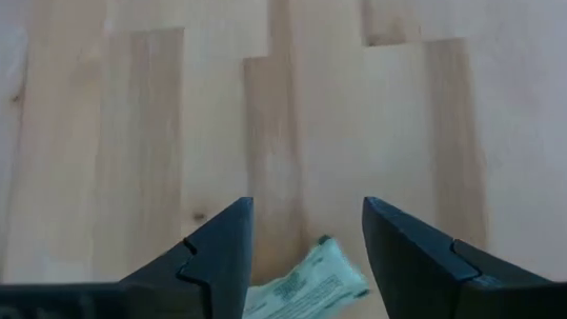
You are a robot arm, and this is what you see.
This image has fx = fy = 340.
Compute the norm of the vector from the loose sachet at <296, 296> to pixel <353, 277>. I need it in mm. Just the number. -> 25
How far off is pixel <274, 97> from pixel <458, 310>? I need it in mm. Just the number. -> 116
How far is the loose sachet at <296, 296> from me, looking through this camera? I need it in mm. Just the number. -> 140
